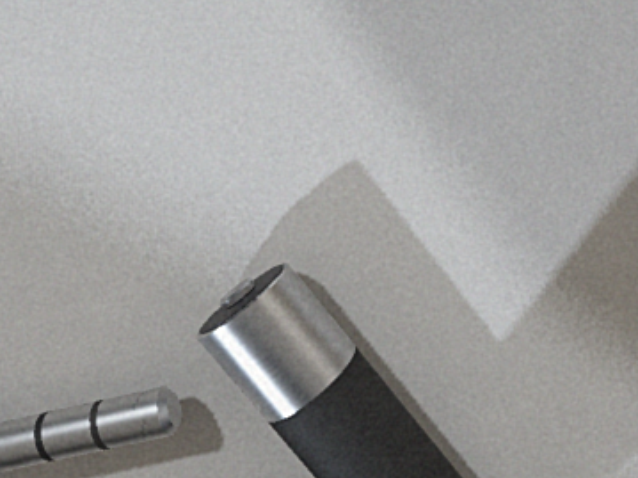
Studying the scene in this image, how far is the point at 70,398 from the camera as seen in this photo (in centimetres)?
13.1

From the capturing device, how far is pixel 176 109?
0.383 ft

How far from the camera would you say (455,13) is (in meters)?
0.108

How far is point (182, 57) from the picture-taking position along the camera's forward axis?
0.115m

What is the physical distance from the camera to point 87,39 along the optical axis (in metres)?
0.116

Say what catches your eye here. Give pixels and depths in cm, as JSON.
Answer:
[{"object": "battery", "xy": [361, 443], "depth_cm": 11.1}]

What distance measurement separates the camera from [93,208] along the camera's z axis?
122 millimetres

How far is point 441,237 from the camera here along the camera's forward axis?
0.116 meters
